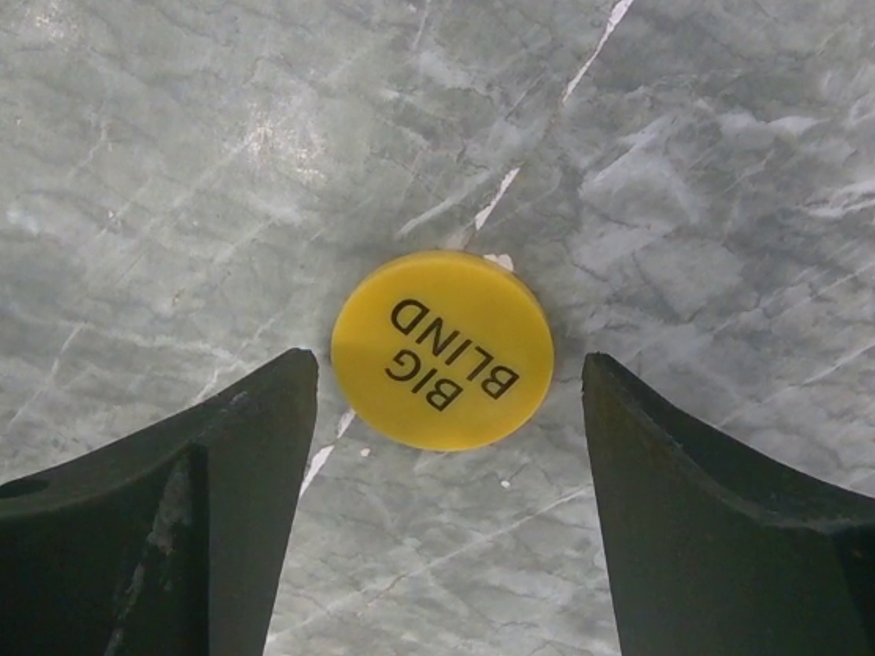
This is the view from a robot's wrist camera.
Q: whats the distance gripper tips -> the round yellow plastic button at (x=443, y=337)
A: 6 millimetres
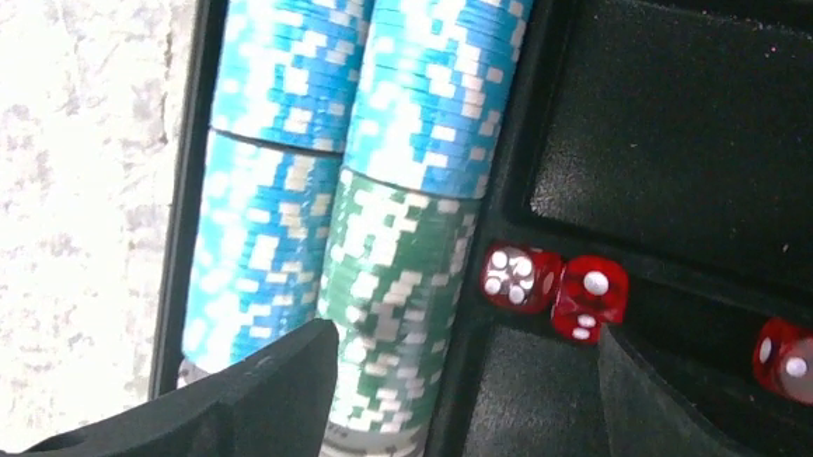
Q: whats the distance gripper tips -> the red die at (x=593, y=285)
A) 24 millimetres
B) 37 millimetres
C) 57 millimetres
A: B) 37 millimetres
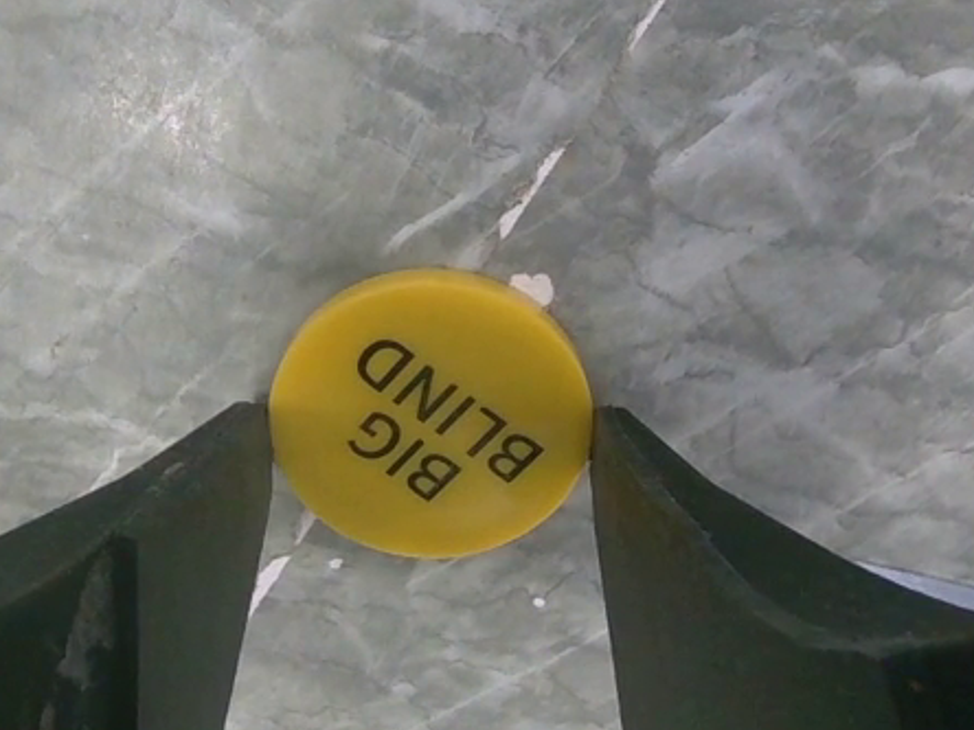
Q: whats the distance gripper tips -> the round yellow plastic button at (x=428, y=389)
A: 11 millimetres
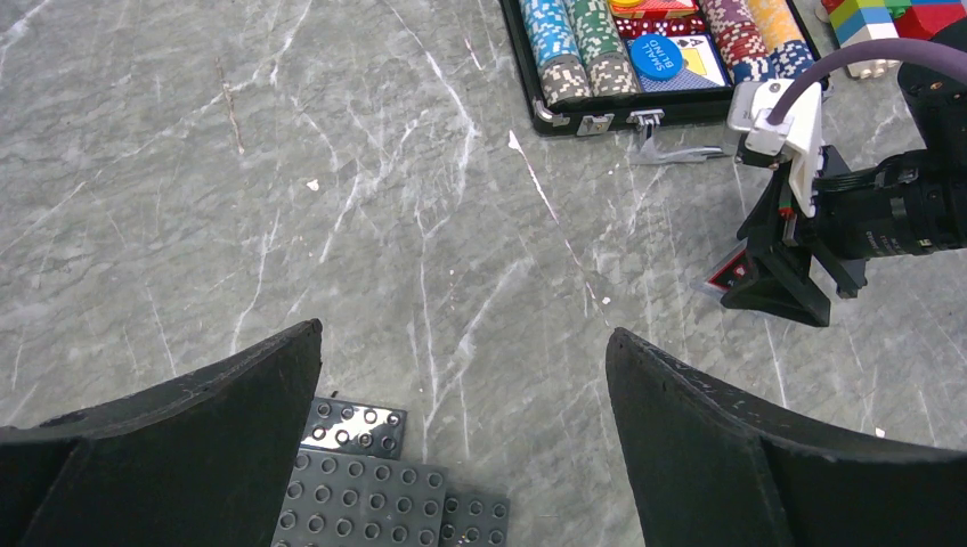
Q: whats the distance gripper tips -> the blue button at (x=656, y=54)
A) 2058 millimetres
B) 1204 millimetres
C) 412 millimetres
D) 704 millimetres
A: C) 412 millimetres
